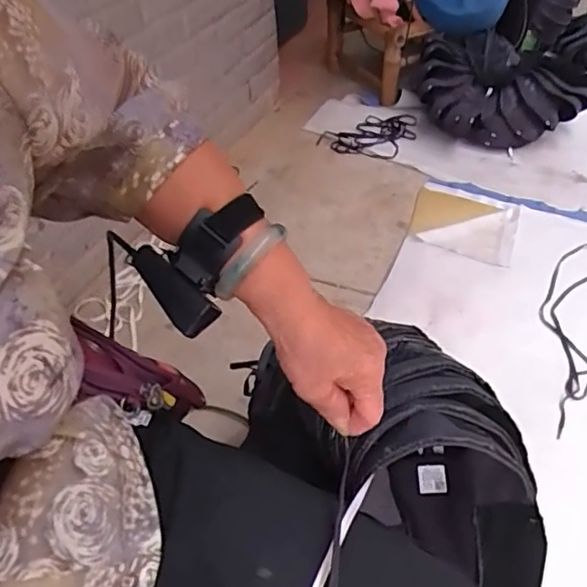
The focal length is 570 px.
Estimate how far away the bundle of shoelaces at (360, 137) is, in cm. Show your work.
Endpoints: (316, 142), (416, 136)
True size ≈ 26.7 cm
Size in the image = √((416 - 316)² + (142 - 136)²) = 100 px
Depth = focal length · true size / size in the image = 570 · 26.7 / 100 = 152.2 cm
